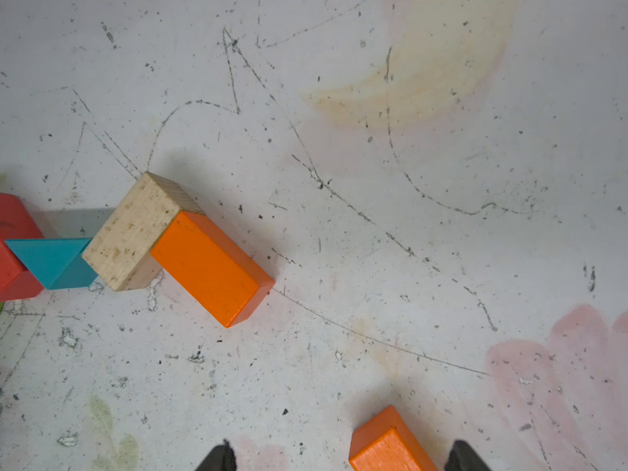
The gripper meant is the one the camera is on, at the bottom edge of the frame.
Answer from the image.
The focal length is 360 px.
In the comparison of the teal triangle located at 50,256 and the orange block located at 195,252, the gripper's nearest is the orange block.
